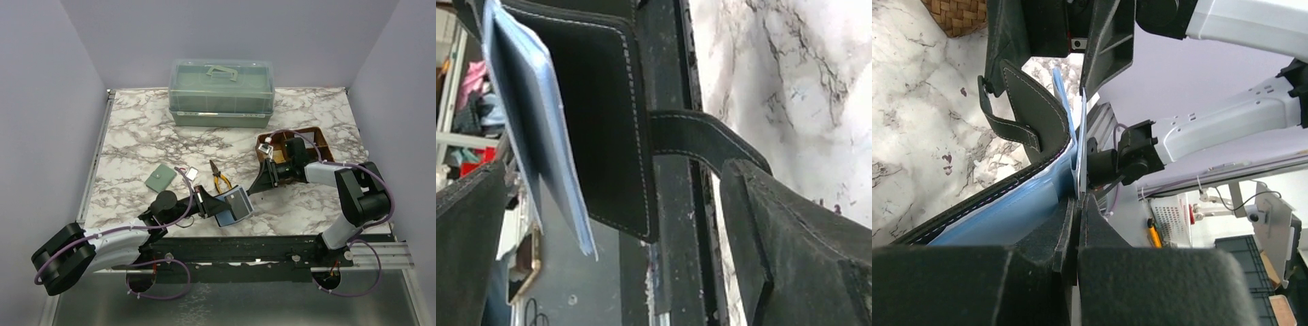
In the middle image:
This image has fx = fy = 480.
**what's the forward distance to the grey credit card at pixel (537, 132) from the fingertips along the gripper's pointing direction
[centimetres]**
About 2.7 cm along the axis.

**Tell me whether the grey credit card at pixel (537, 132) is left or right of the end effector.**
Left for the grey credit card at pixel (537, 132).

